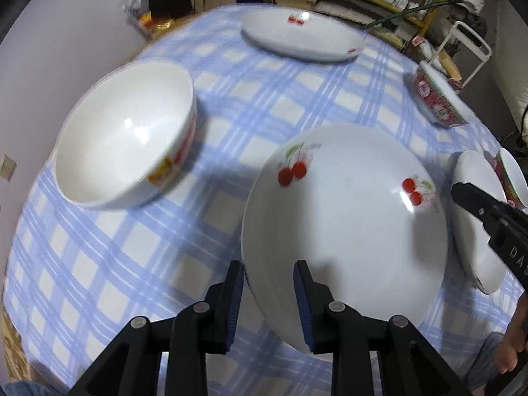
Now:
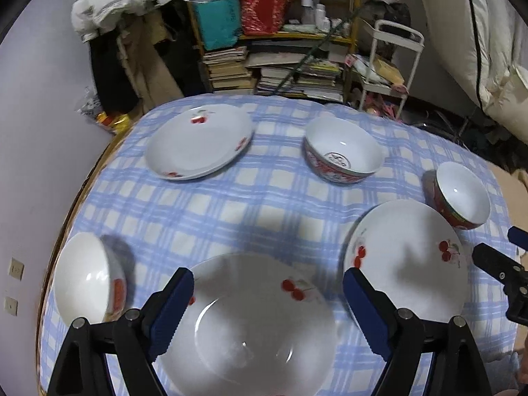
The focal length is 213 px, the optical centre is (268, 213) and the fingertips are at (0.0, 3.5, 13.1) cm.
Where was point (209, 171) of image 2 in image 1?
[319, 58]
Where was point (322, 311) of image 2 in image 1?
[436, 222]
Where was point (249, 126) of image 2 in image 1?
[358, 42]
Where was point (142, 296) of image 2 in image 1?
[213, 160]
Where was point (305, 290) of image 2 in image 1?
[425, 194]
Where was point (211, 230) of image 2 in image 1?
[324, 107]
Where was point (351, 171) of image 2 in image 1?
[456, 112]
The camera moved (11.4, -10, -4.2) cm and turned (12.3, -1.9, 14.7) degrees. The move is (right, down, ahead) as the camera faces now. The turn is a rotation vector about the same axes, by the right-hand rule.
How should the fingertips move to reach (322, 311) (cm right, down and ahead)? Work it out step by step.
Match in image 1: (436, 222)
Lens distortion: too large to triangulate
Depth by eye ≈ 19.0 cm
Right of the camera ≈ 5.3 cm
Down from the camera ≈ 9.8 cm
From the fingertips = (right, down, depth) − fingertips = (5.3, 9.8, 19.0) − (0.0, 3.5, 13.1) = (5.3, 6.3, 5.9) cm
Between the fingers? no
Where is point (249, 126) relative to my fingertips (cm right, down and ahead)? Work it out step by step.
Match in image 1: (358, 42)
Lens distortion: too large to triangulate
Depth by eye ≈ 31.9 cm
Right of the camera ≈ -3.1 cm
Down from the camera ≈ -13.7 cm
From the fingertips = (right, down, depth) − fingertips = (-3.1, -13.7, 31.9) − (0.0, 3.5, 13.1) = (-3.1, -17.2, 18.8) cm
Between the fingers? no
